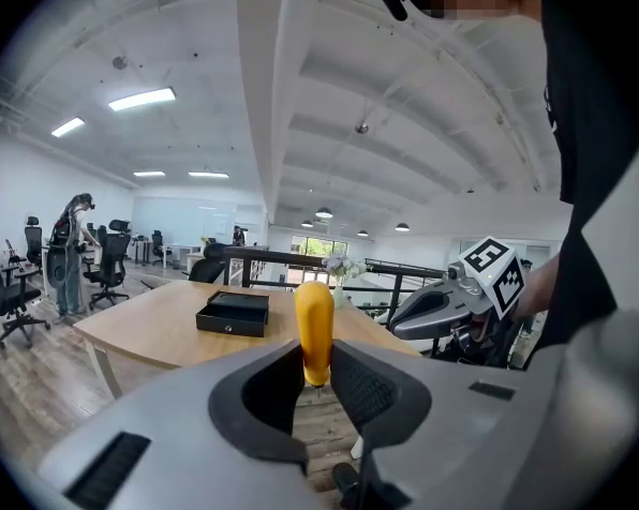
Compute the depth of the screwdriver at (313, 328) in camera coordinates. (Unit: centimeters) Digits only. 9.1
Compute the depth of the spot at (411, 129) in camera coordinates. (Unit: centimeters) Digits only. 262.4
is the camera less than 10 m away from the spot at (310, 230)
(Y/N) Y.
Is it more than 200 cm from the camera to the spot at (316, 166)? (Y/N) Y.
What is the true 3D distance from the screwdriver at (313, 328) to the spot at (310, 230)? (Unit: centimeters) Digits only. 680.9
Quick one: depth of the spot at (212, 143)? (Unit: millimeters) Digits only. 3402
